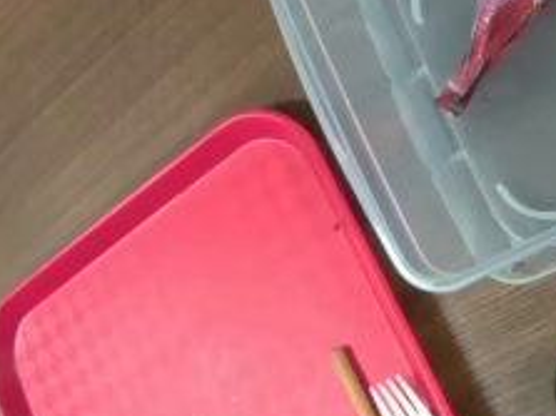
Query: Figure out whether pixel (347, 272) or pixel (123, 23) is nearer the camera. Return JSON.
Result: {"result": "pixel (347, 272)"}
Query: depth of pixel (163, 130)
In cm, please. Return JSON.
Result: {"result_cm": 49.8}
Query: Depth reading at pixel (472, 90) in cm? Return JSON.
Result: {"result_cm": 36.5}
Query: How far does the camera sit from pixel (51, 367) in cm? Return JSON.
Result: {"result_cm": 54.5}
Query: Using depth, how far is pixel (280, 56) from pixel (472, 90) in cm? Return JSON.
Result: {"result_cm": 12.6}
